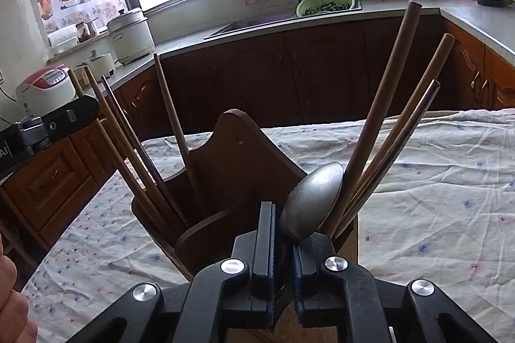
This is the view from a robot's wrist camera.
How wide is the metal spoon, so I know how far to open the claw in mm?
Answer:
about 16 mm
Between the green colander and the metal spoon, which is at greater depth?
Answer:
the green colander
the depth at the chopstick @ x=392, y=74 in mm?
Answer:
about 87 mm
